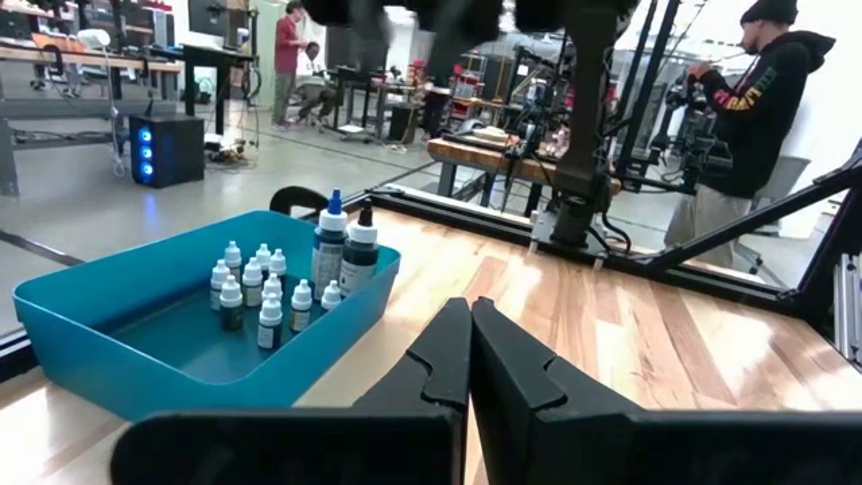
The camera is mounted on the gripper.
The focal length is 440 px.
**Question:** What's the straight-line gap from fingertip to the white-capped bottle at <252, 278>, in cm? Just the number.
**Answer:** 36.8

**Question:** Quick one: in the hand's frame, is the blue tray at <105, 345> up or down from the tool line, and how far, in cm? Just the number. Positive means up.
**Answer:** -9.4

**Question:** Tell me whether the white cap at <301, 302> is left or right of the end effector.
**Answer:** left

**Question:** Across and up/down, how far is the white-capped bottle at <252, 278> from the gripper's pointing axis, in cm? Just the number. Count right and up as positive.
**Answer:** -18.9, -11.9

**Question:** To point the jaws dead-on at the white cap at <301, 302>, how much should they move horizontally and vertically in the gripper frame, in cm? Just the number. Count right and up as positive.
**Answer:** -13.4, -13.1

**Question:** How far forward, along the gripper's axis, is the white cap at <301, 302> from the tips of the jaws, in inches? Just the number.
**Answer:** 10.4

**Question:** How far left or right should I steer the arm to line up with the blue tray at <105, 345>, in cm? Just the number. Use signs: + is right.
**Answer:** -21.4

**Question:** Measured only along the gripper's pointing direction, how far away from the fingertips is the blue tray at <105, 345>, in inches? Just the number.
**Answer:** 5.2

